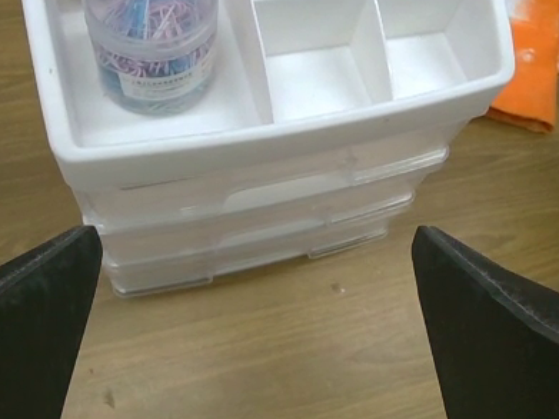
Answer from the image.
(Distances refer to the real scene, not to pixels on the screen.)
Tell me how far it is between the spot at pixel x=30, y=386 and the spot at pixel x=539, y=33.
608 millimetres
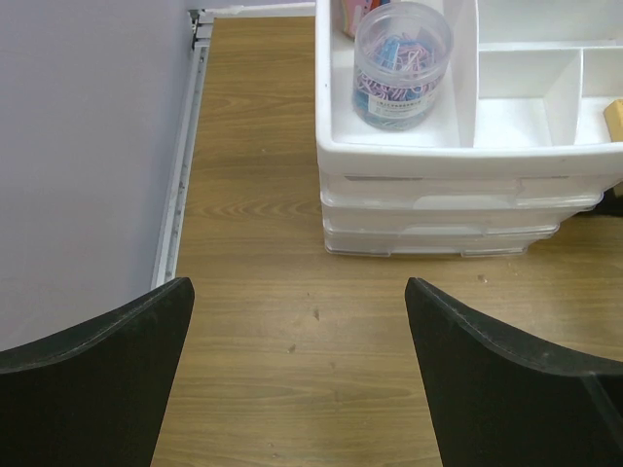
Tell me how far it is between the wall at x=89, y=146 and the spot at pixel x=196, y=197.
141 millimetres
